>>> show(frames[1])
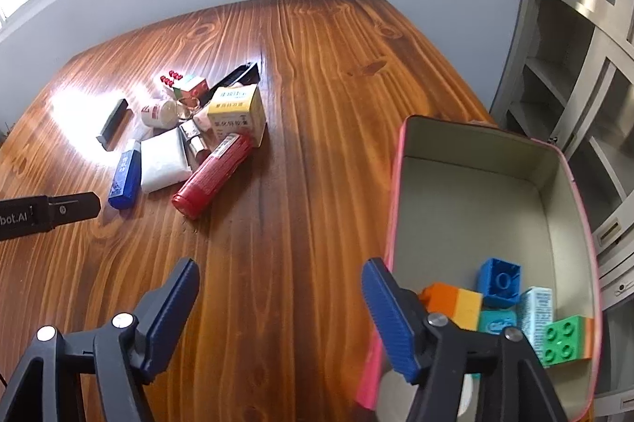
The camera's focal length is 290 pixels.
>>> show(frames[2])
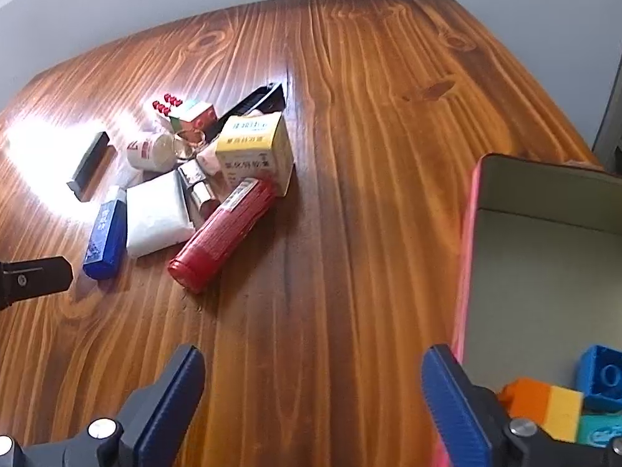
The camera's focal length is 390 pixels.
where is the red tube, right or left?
left
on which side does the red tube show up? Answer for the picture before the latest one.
left
